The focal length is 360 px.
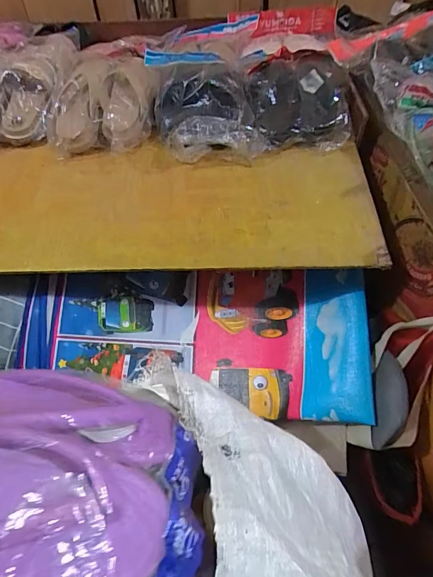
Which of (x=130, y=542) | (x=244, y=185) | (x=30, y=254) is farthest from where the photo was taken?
(x=244, y=185)

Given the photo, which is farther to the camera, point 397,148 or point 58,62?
point 58,62

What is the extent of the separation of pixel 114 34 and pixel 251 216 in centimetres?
66.3

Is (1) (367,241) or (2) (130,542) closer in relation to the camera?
(2) (130,542)

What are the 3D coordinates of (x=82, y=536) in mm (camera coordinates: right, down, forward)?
(-102, 188, 276)

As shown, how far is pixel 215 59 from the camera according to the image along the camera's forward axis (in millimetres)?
775

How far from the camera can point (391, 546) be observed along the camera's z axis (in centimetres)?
65.2

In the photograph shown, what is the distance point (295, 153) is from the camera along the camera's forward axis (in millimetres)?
712

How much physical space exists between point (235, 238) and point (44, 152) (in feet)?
1.421

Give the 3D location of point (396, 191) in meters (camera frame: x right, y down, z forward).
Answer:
(0.336, -0.181, 0.680)

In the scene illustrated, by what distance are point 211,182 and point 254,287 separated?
0.218m

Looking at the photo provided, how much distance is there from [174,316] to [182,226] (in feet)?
0.590

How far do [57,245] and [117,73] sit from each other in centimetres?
40.7

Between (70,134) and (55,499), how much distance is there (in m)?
0.647

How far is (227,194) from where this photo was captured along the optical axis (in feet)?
2.135

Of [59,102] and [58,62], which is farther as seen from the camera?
[58,62]

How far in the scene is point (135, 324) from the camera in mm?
676

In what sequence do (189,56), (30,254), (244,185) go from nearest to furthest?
(30,254), (244,185), (189,56)

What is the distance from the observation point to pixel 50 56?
0.783m

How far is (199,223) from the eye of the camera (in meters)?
0.611

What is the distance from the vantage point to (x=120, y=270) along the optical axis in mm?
576

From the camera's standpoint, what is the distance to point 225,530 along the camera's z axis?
328 mm

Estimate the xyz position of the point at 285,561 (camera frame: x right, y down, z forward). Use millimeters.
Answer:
(65, 260, 345)
